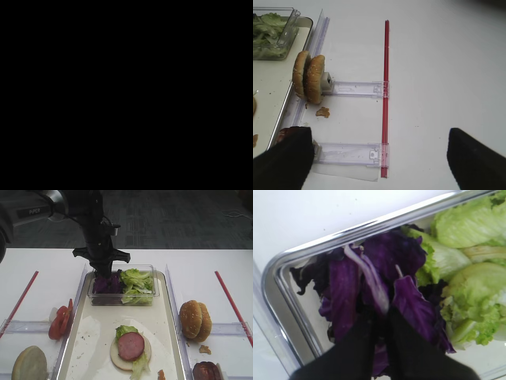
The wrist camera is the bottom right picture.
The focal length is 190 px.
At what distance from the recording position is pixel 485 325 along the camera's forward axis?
0.524 ft

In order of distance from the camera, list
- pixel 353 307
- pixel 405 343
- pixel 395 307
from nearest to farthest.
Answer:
pixel 405 343 → pixel 395 307 → pixel 353 307

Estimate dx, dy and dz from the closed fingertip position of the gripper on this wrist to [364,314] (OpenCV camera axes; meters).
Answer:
(-0.009, -0.007, -0.018)

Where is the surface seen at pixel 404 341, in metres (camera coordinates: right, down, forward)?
(0.010, 0.026, 0.077)

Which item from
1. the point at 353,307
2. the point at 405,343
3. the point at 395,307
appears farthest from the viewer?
the point at 353,307

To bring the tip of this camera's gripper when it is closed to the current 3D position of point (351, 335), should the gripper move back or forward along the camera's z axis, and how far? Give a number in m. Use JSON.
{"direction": "back", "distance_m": 0.038}

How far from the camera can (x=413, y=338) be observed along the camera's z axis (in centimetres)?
8.0

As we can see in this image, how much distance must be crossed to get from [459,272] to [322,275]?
0.095 metres

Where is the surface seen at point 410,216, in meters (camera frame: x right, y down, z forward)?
(0.021, -0.041, 0.133)

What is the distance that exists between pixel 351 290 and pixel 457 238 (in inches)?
3.23

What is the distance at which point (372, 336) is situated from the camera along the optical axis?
3.87 inches

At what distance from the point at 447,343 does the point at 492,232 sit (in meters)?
0.094

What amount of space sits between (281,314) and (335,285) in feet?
0.176

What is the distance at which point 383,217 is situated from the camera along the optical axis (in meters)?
0.143

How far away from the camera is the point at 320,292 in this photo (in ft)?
0.463

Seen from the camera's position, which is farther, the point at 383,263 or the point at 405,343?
the point at 383,263

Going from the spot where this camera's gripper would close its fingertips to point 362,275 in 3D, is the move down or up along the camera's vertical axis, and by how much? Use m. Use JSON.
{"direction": "up", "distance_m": 0.029}

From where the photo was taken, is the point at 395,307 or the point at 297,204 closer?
the point at 395,307

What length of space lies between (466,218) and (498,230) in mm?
29

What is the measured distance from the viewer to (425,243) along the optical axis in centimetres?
12.7

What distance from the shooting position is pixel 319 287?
5.45 inches

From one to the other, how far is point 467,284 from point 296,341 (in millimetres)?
138

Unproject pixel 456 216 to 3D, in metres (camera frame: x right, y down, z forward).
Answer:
(0.052, -0.040, 0.132)

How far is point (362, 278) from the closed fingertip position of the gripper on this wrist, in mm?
32

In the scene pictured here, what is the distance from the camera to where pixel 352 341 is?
0.077 metres

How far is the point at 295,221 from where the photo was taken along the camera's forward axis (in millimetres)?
152
